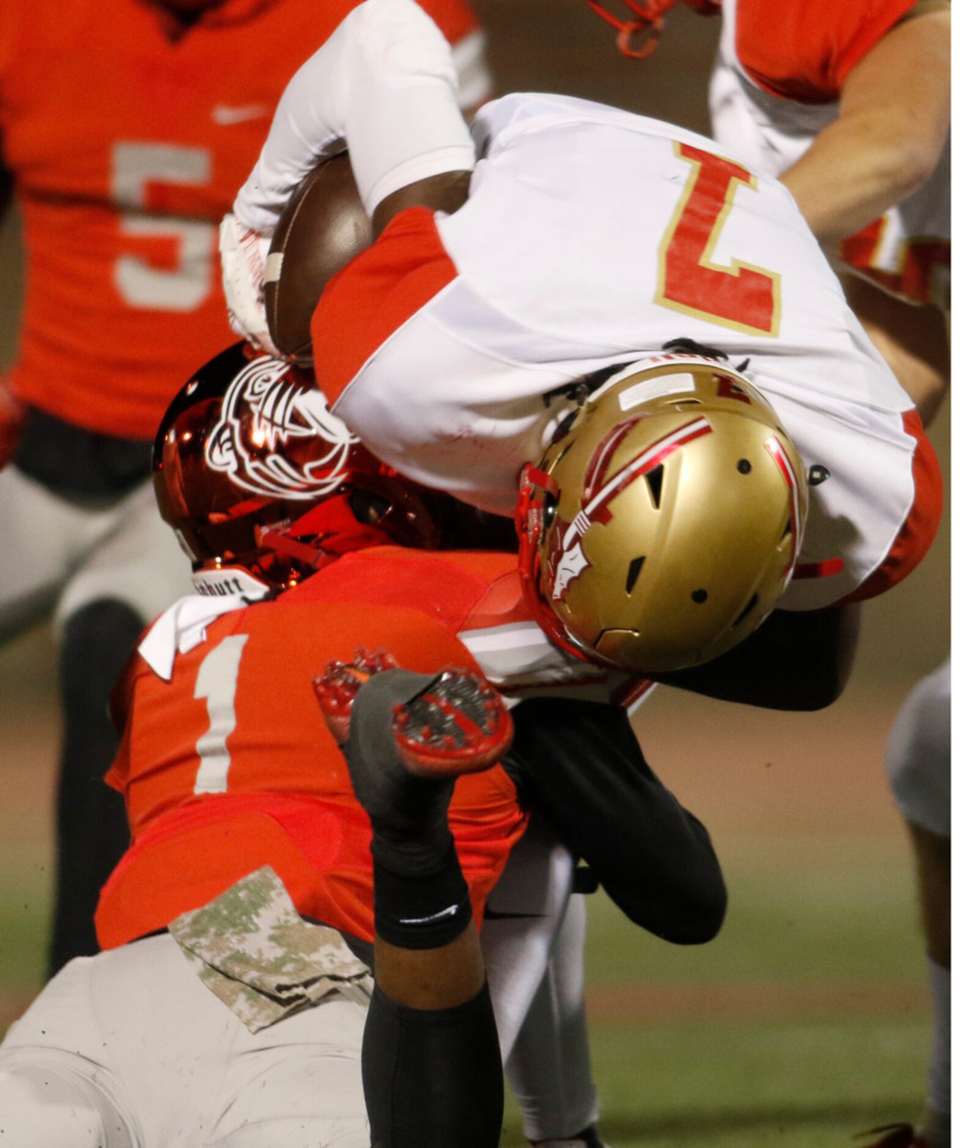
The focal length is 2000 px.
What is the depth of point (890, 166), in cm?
208.3
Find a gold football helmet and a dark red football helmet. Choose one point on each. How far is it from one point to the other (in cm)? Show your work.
Gold football helmet: pixel (661, 517), depth ≈ 156.9 cm
Dark red football helmet: pixel (272, 478), depth ≈ 188.5 cm
Difference across the image ≈ 34.2 cm
Depth difference = 188.5 - 156.9 = 31.6 cm
Total distance = sqrt(difference across the image^2 + depth difference^2) = sqrt(34.2^2 + 31.6^2) = 46.6 cm
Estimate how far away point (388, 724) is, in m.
1.517
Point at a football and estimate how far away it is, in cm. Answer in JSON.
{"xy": [312, 250], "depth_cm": 181.5}
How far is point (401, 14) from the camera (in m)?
1.755
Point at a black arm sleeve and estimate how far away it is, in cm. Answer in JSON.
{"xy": [618, 815], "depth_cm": 184.1}
